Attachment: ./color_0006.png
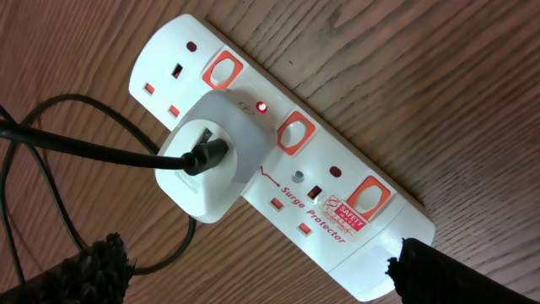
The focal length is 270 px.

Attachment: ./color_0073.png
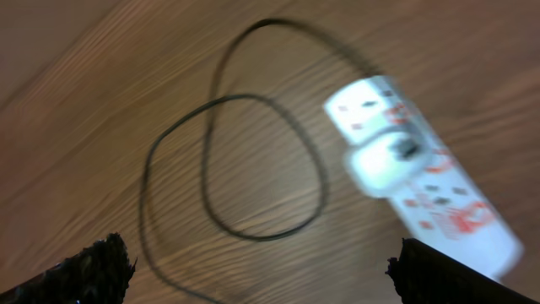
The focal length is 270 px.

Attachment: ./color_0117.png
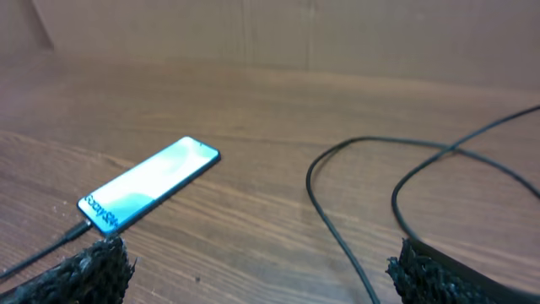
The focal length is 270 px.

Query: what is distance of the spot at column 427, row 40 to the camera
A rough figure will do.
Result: Approx. 48 cm
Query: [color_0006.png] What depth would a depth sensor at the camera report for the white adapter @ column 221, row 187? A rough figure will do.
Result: Approx. 14 cm
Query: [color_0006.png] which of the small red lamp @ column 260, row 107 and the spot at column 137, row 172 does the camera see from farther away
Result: The spot at column 137, row 172
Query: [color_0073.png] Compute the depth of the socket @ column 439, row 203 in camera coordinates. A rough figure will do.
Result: Approx. 24 cm
